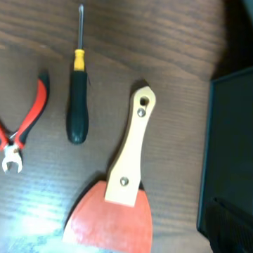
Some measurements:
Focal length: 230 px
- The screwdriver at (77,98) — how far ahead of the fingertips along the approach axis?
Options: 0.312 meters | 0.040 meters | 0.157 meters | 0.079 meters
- 0.157 meters
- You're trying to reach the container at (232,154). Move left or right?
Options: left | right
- right
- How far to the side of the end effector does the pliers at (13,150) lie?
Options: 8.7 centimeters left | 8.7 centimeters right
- 8.7 centimeters left
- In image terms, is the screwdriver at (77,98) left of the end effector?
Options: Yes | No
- Yes
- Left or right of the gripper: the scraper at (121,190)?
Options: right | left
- right
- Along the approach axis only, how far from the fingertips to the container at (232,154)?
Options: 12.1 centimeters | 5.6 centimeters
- 12.1 centimeters
